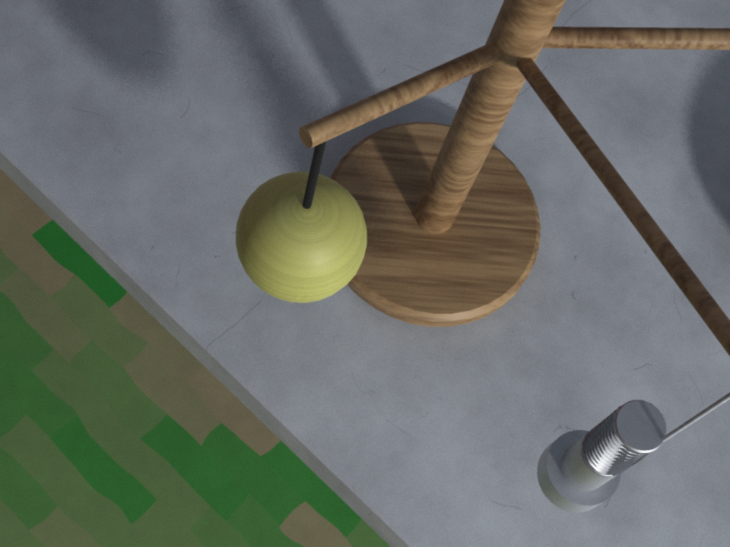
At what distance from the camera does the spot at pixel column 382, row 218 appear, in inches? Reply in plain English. I'd say 23.1 inches.
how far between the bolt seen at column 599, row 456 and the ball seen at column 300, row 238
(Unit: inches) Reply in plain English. approx 5.7 inches
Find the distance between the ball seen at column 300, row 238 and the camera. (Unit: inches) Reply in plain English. 18.2 inches, roughly.
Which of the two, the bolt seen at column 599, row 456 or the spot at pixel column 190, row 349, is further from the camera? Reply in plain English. The spot at pixel column 190, row 349, by depth.
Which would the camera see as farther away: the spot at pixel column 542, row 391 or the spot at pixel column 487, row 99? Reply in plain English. The more distant is the spot at pixel column 542, row 391.
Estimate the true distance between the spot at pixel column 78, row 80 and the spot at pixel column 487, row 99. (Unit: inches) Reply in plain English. The distance is about 9.8 inches.
